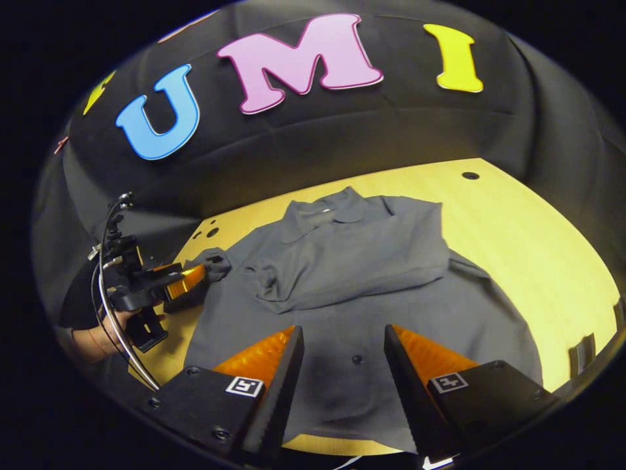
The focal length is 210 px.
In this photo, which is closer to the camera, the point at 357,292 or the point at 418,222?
the point at 357,292

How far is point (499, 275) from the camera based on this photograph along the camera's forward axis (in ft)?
0.73

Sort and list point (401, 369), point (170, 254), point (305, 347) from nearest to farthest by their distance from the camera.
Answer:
point (401, 369)
point (305, 347)
point (170, 254)

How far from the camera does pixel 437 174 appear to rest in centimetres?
51.8

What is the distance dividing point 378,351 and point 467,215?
35.5 centimetres

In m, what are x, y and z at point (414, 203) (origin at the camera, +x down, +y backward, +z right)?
(-0.079, -0.414, 0.220)

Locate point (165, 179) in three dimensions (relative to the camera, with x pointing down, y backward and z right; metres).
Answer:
(-0.219, -0.574, -0.524)

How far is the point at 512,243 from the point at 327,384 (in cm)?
40.9

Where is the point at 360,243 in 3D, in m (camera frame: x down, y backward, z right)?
(0.017, -0.383, 0.089)

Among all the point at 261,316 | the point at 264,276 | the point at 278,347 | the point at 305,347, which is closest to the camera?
the point at 278,347

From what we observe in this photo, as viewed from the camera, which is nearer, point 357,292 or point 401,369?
point 401,369

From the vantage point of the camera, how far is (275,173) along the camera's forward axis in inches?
24.35

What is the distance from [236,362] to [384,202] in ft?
1.54

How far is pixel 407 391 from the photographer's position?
0.07 metres

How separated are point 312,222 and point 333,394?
414 millimetres

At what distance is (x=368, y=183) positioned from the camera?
592 millimetres

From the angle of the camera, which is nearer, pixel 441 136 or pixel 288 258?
pixel 288 258

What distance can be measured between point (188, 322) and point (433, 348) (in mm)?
484

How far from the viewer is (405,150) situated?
1.770 feet

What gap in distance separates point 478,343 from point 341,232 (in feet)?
1.14

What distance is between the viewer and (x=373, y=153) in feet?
1.84

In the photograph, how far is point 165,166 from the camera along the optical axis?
0.53 m

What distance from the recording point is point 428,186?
19.11 inches
